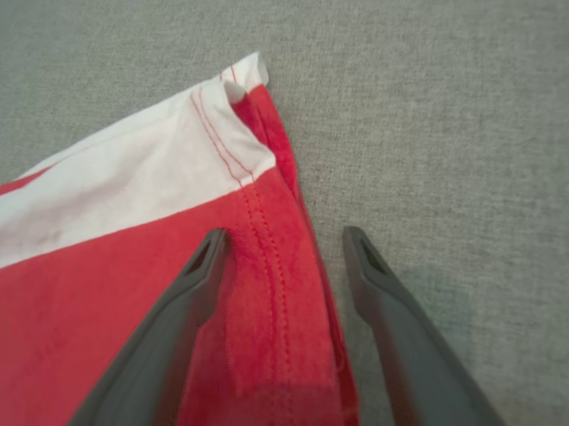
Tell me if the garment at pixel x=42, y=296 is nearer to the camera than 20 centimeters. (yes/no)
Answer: yes
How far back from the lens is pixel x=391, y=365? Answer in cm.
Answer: approximately 6.7 centimeters
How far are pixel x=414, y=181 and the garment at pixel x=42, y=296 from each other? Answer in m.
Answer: approximately 0.147 meters
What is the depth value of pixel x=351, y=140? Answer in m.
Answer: approximately 0.107 meters
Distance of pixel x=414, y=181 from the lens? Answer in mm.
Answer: approximately 98 millimeters
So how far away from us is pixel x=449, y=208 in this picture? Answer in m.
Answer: approximately 0.094 meters
